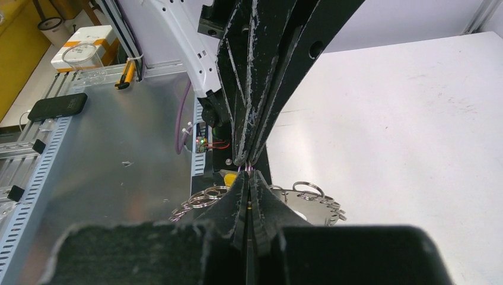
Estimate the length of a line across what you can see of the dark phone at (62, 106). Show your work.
Physical span ~ 15.7 cm
Opposite edges: (30, 112), (85, 102)
Span in pixels = sqrt((85 - 30)**2 + (112 - 102)**2) = 56 px
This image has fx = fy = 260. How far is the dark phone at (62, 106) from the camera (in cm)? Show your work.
Depth = focal length * physical span / span in pixels = 260 * 15.7 / 56 = 72.9 cm
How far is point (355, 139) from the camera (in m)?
0.554
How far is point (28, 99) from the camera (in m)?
1.918
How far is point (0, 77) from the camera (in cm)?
184.7
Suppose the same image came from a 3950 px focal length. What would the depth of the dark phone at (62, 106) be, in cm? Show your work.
Depth = focal length * physical span / span in pixels = 3950 * 15.7 / 56 = 1107.4 cm
